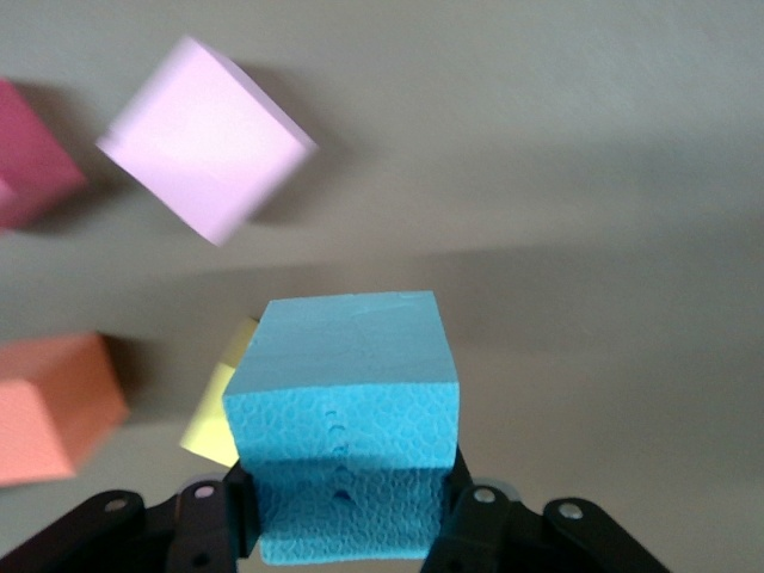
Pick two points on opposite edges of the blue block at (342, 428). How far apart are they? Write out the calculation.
Physical span ~ 5.8 cm
Opposite edges: (233, 433), (456, 423)
Span in the image = sqrt((456 - 233)**2 + (433 - 423)**2) = 223 px
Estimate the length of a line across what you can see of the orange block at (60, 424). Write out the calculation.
Physical span ~ 8.3 cm
Opposite edges: (51, 338), (67, 476)
Span in the image = sqrt((67 - 51)**2 + (476 - 338)**2) = 139 px
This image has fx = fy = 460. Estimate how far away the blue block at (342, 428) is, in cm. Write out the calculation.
Depth = focal length * physical span / span in the image = 460 * 5.8 / 223 = 12.0 cm
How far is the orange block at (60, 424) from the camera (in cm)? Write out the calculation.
Depth = focal length * physical span / span in the image = 460 * 8.3 / 139 = 27.5 cm
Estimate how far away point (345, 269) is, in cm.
28.1
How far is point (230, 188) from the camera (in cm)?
20.5
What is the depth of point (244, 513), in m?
0.12
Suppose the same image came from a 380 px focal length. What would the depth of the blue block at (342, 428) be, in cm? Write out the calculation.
Depth = focal length * physical span / span in the image = 380 * 5.8 / 223 = 9.9 cm
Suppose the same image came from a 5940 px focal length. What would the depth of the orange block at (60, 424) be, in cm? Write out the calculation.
Depth = focal length * physical span / span in the image = 5940 * 8.3 / 139 = 354.7 cm
